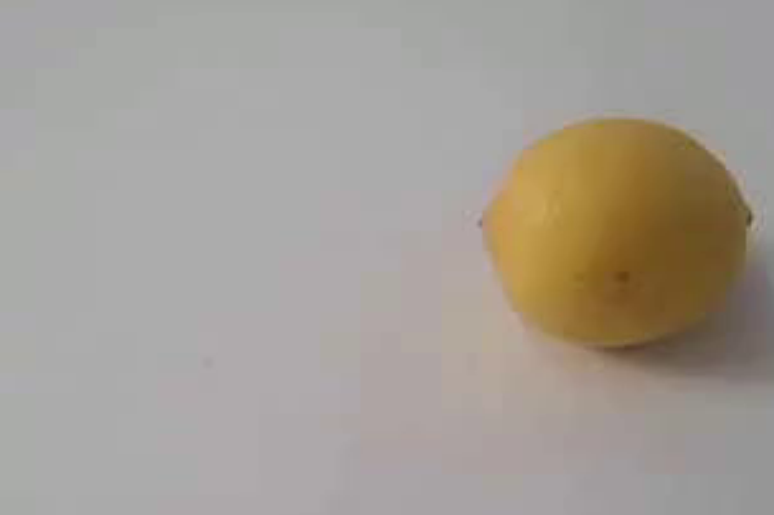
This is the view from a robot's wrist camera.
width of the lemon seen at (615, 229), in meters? approx. 0.060 m
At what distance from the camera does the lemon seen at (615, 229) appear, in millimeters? approx. 281 mm
